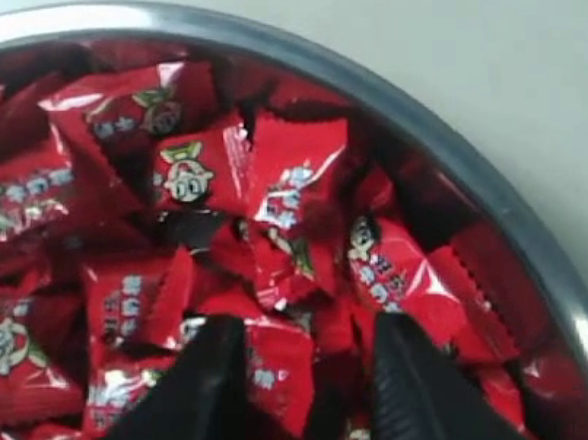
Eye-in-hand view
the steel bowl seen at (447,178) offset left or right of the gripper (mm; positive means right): 29
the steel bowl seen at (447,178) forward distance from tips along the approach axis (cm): 3.8
